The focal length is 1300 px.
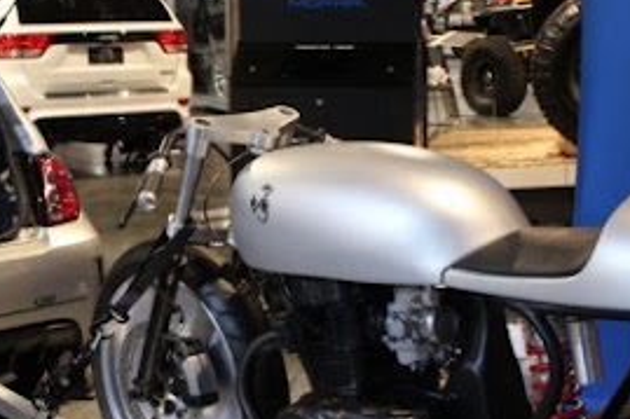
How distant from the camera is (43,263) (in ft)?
13.6

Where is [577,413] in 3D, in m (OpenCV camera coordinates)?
(0.45, 0.36, 2.34)

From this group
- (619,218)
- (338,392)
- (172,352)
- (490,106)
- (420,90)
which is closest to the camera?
(619,218)

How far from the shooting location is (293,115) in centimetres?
269

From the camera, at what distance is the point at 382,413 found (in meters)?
2.20

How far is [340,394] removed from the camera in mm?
2324

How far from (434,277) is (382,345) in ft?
0.98

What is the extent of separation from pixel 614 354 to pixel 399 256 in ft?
6.88

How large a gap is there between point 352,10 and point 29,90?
4.20m

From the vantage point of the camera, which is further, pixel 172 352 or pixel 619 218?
pixel 172 352

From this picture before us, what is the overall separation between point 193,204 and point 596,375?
3.30 ft

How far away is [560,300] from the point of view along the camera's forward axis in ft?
6.45

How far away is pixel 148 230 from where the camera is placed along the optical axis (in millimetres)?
7865

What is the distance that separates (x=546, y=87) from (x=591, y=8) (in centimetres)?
186

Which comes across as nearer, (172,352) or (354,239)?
(354,239)

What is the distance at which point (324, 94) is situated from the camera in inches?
231

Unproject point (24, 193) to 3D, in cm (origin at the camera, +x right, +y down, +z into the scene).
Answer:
(-98, -5, 431)

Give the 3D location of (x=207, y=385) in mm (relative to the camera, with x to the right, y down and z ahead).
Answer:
(-235, 382, 2832)

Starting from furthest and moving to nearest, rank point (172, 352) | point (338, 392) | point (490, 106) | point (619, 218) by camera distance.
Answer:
1. point (490, 106)
2. point (172, 352)
3. point (338, 392)
4. point (619, 218)

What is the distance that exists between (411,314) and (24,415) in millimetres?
1431

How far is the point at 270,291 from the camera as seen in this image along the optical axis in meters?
2.50

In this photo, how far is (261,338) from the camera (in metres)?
2.49

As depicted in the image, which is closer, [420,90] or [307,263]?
[307,263]
